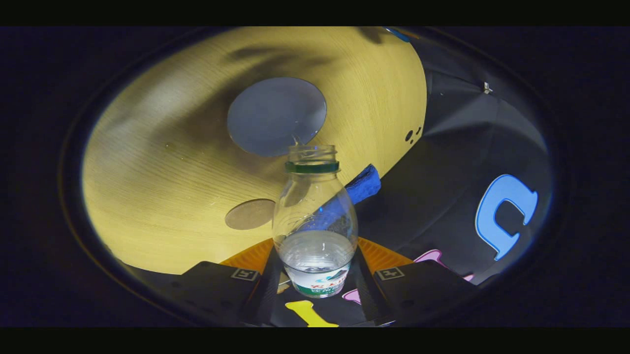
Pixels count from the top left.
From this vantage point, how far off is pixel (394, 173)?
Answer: 19.7 in
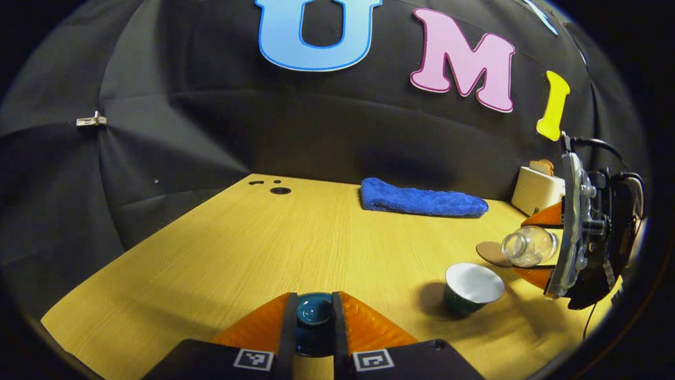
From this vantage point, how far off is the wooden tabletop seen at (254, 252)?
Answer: 12.3 in
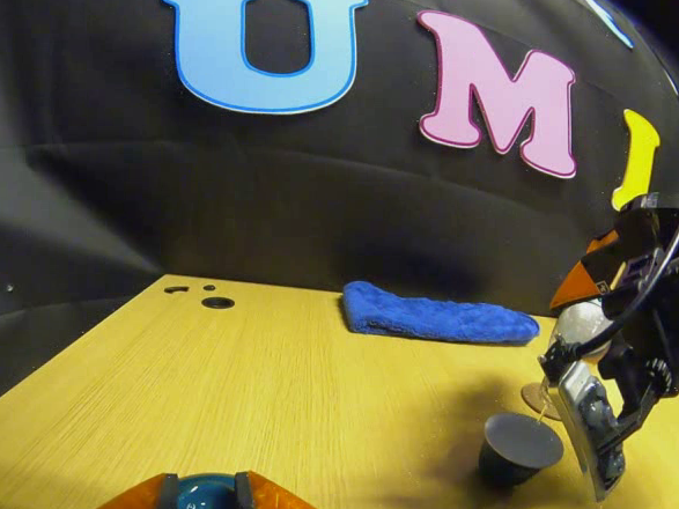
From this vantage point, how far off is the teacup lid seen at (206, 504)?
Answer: 3.9 in
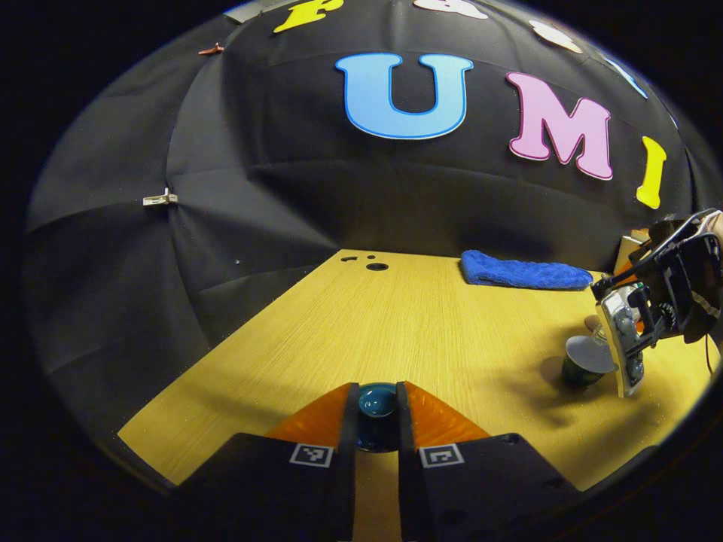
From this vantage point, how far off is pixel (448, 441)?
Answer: 2.7 in
